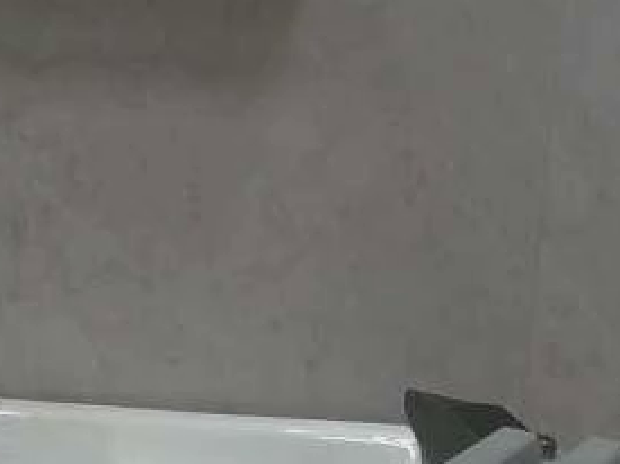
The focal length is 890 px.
Report the depth value at point [222, 129]. (Unit: centimeters)
approximately 63.0 centimetres

Let me know the depth of point [427, 264]. (Unit: centimeters)
approximately 66.5 centimetres

distance camera point [120, 420]
(Unit: centimeters)
approximately 63.5 centimetres

Depth reading at point [170, 305] in centimeters?
approximately 65.1 centimetres

Can you tell how far point [443, 50] is from the camera in centimeters?
approximately 63.5 centimetres

Has point [240, 415] got more than 30 centimetres of space between it and the camera?
yes

Estimate how far point [170, 305] lies from point [222, 129] in the physical scene. (Unit: centimeters)
approximately 13.7 centimetres

